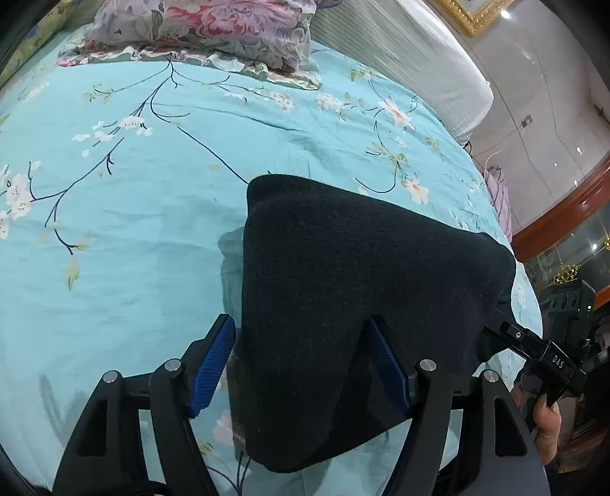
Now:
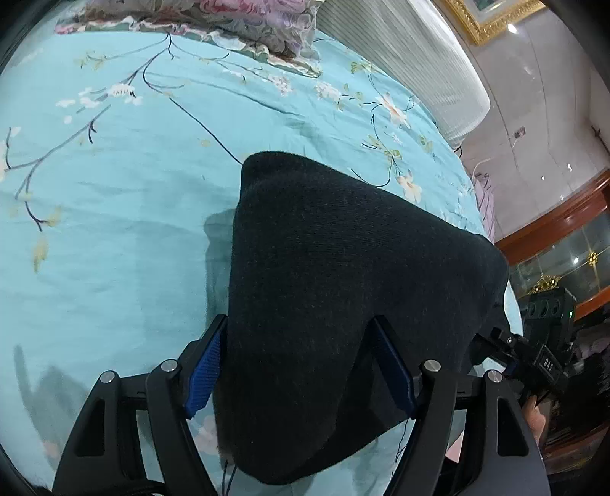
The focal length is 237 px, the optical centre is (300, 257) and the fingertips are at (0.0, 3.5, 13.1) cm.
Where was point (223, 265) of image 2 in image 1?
[237, 277]
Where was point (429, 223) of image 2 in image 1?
[425, 225]
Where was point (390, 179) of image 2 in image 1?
[396, 183]
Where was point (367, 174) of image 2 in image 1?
[372, 181]
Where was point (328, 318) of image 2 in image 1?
[324, 319]
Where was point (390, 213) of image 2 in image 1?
[382, 220]
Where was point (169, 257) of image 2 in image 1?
[190, 273]
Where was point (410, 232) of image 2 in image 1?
[406, 236]
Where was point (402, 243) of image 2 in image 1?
[399, 246]
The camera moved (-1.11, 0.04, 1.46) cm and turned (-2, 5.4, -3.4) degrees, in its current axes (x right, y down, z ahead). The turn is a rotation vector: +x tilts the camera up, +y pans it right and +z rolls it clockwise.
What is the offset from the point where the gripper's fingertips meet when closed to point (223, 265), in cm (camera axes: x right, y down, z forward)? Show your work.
In image 1: (237, 277)
Lens distortion: small
Without the rotation = (237, 277) rotated by (2, -5.4, 3.4) degrees = (212, 265)
Disparity in x = 212 - 223 = -11 px
Pixels from centre = 212 - 300 = -88 px
Depth = (focal length × move right - pixels from centre × move ahead) / disparity = (237 × (-1.11) - (-88) × 1.46) / (-11) = (-263.07 - (-128.48)) / (-11) = -134.59 / (-11) = 12.2 cm
Right of the camera = (x - centre x) × depth / focal length = (223 - 300) × 12.2 / 237 = -4.0 cm
Down from the camera = (y - centre y) × depth / focal length = (265 - 257) × 12.2 / 237 = 0.4 cm
From the fingertips = (right, down, depth) - fingertips = (-4.0, 0.4, 12.2) - (0.0, 3.5, 13.1) = (-4.0, -3.1, -0.9) cm
Between the fingers? no
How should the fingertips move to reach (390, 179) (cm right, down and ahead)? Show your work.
In image 1: (396, 183)
Lens distortion: small
Without the rotation = (396, 183) rotated by (2, -5.4, 3.4) degrees = (376, 182)
Disparity in x = 376 - 390 = -14 px
Pixels from centre = 376 - 300 = 76 px
Depth = (focal length × move right - pixels from centre × move ahead) / disparity = (237 × (-1.11) - 76 × 1.46) / (-14) = (-263.07 - 110.96) / (-14) = -374.03 / (-14) = 26.7 cm
Right of the camera ≈ 11.2 cm
Down from the camera ≈ -9.7 cm
From the fingertips = (right, down, depth) - fingertips = (11.2, -9.7, 26.7) - (0.0, 3.5, 13.1) = (11.2, -13.2, 13.6) cm
Between the fingers? no
